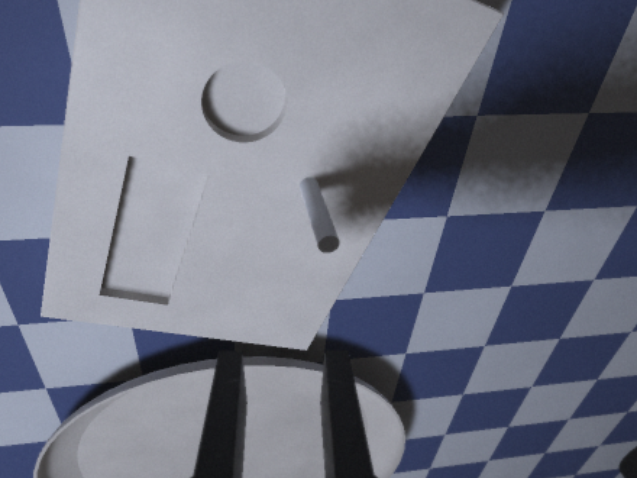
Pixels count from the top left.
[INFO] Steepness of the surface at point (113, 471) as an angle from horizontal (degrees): 0
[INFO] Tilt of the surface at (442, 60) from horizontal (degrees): 0
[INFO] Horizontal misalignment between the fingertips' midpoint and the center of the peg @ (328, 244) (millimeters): 23
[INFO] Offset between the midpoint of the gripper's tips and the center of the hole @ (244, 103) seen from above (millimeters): 46
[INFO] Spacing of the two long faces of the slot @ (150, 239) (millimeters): 27
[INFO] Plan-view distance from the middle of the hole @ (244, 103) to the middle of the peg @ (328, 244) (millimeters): 39
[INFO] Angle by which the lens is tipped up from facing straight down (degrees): 41
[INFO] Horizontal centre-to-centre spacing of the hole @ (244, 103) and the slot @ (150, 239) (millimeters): 63
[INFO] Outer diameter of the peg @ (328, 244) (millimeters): 7
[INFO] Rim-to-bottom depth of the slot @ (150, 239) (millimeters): 4
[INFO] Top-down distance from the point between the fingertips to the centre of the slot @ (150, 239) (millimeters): 40
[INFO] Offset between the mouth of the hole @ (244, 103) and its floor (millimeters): 5
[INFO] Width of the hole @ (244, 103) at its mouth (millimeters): 27
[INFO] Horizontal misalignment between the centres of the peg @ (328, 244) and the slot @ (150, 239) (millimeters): 62
